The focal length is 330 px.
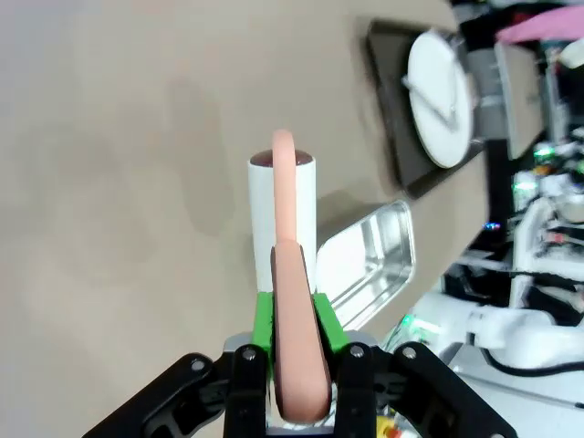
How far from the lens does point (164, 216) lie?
29.4 centimetres

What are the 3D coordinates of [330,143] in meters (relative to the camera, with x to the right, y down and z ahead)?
(0.051, -0.103, 0.416)

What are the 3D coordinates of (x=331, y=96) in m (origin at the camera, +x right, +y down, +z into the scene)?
(0.053, -0.168, 0.412)

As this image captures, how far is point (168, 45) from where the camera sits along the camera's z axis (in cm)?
27.6

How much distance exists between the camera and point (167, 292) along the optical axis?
29.9 centimetres

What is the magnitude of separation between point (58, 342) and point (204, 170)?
21.8 centimetres

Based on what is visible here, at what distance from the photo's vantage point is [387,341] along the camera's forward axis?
800 millimetres

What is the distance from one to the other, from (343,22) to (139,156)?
13.58 inches

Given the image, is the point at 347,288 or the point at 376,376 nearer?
the point at 376,376

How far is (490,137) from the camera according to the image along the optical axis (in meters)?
1.41

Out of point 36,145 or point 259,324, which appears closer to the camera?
point 259,324

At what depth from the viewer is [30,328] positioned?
21.5 centimetres

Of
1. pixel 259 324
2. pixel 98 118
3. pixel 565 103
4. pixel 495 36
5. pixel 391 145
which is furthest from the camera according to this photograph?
pixel 565 103

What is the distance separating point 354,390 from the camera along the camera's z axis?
9.0cm

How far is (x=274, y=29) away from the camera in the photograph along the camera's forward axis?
1.142ft

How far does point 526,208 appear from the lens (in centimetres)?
154.8

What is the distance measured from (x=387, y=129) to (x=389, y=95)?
0.177 ft

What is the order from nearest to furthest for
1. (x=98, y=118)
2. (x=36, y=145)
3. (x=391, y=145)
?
(x=36, y=145), (x=98, y=118), (x=391, y=145)

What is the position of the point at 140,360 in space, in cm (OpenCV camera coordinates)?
(-14.8, 13.4, 28.2)

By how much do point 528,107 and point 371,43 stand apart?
1.83 metres

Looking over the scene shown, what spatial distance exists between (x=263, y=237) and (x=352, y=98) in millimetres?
311

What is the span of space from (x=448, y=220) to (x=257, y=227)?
56.4 cm

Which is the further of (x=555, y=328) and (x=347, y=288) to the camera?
(x=555, y=328)
